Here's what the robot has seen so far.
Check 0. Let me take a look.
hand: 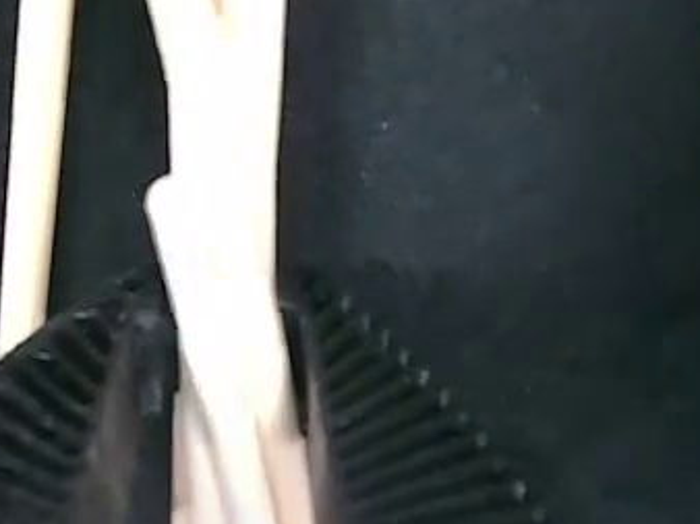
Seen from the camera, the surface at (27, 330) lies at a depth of twelve centimetres.
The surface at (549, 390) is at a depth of fourteen centimetres.
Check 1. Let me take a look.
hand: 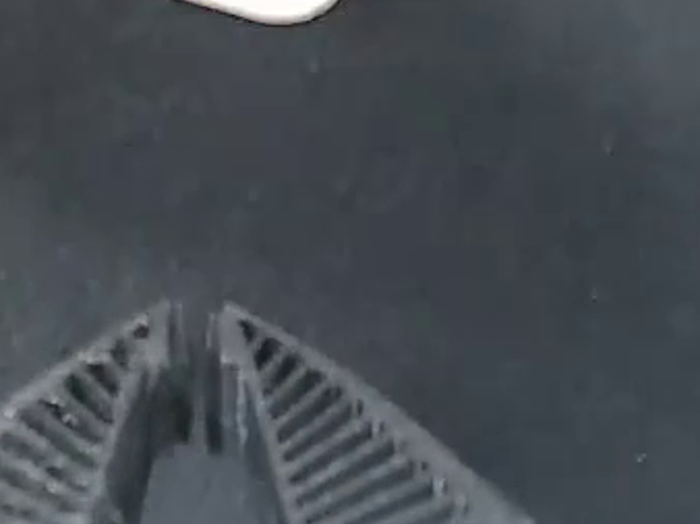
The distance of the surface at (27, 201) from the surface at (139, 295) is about three centimetres.
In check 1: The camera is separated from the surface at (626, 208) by twenty-one centimetres.
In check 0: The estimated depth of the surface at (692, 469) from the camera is fourteen centimetres.
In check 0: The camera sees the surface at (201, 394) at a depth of twelve centimetres.
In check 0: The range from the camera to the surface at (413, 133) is twelve centimetres.
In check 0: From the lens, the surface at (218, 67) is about eleven centimetres away.
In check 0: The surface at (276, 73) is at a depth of eleven centimetres.
